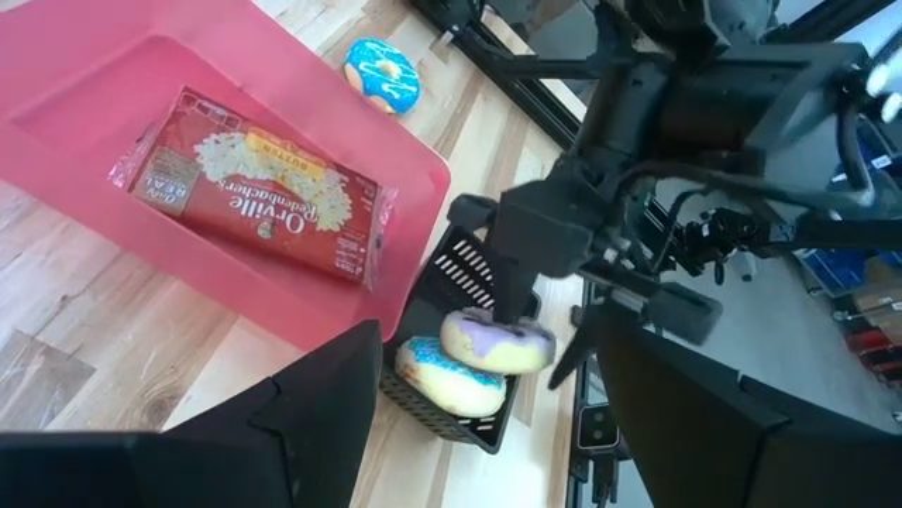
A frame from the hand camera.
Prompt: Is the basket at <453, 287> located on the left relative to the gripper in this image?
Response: Yes

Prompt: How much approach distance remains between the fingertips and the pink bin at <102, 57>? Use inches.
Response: Approx. 9.1 inches

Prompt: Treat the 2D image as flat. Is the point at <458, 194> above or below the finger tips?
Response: Above

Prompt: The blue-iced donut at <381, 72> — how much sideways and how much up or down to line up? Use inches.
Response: 3.3 inches to the left, then 2.9 inches up

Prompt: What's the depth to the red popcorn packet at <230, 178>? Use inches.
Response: Approx. 12.3 inches

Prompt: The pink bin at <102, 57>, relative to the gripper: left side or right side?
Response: Left

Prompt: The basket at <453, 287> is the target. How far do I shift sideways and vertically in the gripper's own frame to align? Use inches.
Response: 0.5 inches to the left, then 4.3 inches down

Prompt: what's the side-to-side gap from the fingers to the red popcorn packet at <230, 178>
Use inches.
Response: 6.5 inches to the left

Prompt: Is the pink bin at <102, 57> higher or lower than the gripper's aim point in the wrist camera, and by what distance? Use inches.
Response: 3.1 inches up

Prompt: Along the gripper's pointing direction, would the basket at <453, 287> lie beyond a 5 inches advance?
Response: Yes

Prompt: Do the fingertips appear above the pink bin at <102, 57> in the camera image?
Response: No

